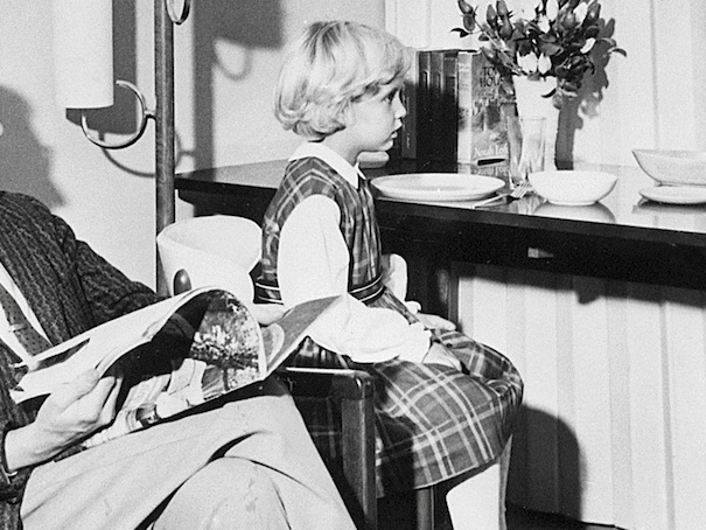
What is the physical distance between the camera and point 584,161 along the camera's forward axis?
4443 millimetres

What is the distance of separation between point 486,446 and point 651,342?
1.06 meters

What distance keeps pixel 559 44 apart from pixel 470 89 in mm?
323

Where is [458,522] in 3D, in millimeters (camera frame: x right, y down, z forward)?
(200, 491, 3519)

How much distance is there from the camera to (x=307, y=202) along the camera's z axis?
3.34 metres

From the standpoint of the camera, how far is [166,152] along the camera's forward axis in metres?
3.93

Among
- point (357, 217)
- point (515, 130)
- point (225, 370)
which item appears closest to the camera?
point (225, 370)

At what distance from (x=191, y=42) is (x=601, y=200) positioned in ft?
3.52

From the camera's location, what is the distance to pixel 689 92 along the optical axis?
168 inches

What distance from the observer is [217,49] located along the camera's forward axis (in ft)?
14.1

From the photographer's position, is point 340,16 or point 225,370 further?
point 340,16

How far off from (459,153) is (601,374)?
644 mm

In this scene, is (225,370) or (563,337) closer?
(225,370)

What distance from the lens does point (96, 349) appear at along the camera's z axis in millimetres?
2716

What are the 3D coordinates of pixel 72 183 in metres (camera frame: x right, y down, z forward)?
(-0.61, -0.18, 3.93)

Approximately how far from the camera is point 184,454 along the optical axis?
2777 mm

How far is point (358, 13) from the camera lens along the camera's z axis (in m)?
4.69

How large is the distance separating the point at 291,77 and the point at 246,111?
996 millimetres

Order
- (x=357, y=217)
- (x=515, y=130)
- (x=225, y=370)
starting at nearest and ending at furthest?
(x=225, y=370) → (x=357, y=217) → (x=515, y=130)

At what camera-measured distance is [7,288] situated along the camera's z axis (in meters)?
3.04

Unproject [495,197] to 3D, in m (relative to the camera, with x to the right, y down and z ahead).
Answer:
(0.30, -0.14, 3.85)

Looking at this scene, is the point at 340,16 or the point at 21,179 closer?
the point at 21,179

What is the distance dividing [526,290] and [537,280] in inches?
1.6
